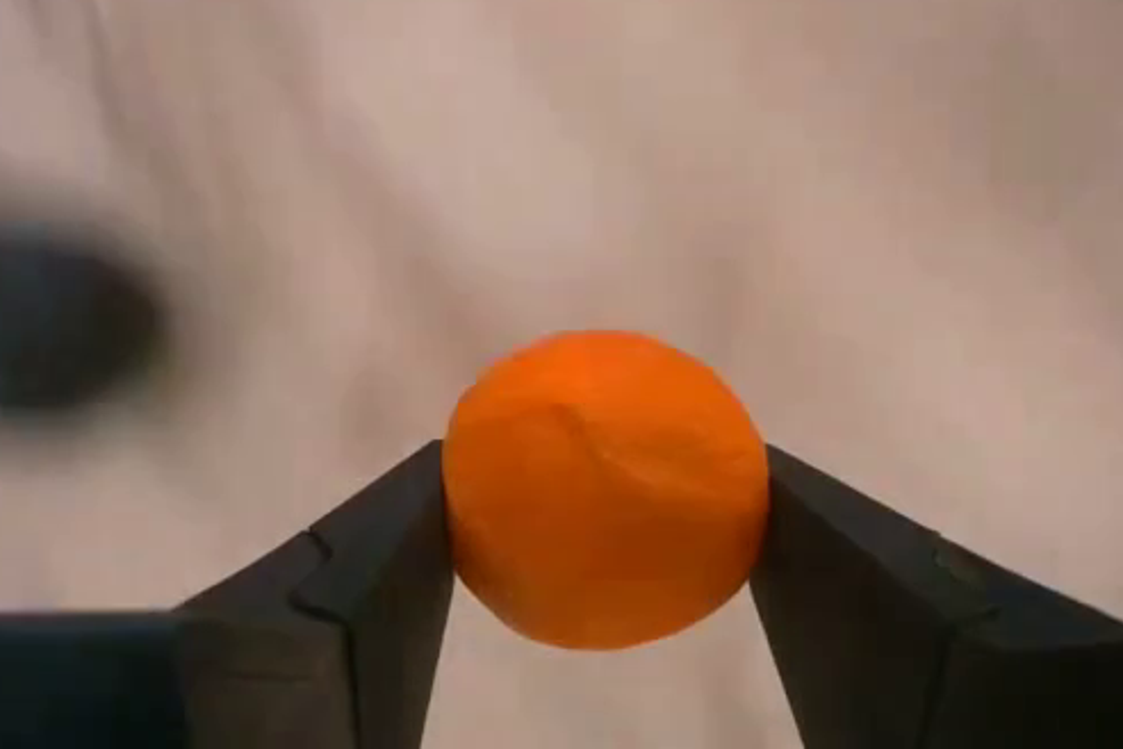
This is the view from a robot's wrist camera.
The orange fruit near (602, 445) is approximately 0.038m in width.
